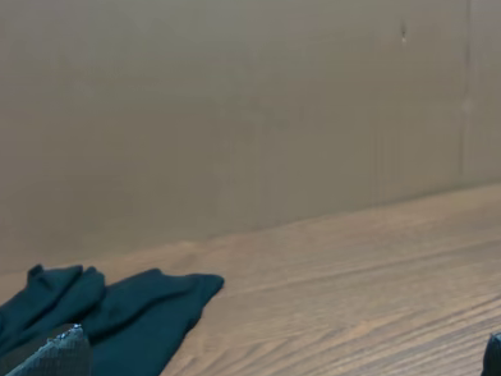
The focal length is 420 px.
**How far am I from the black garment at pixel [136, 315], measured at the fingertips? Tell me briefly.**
15.8 inches.

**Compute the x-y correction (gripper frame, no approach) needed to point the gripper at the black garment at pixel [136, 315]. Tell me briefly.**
It's 6.5 inches left and 9.3 inches down.

